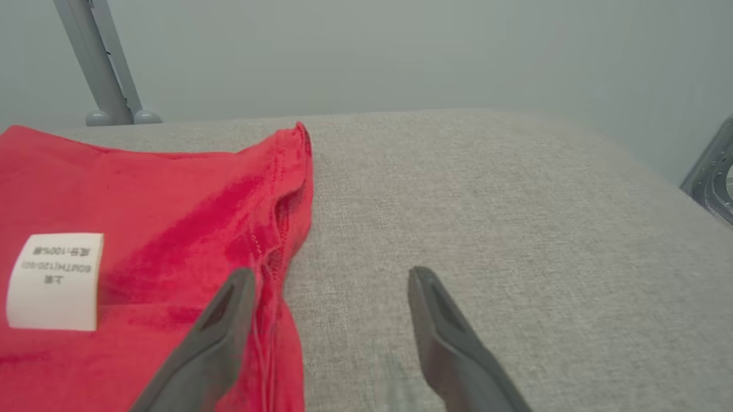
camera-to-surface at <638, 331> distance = 6.0 in
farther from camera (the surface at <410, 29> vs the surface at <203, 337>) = The surface at <410, 29>
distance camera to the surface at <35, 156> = 7.1 in
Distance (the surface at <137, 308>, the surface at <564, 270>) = 6.9 in
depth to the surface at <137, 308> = 5.0 in
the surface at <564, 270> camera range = 6.8 in
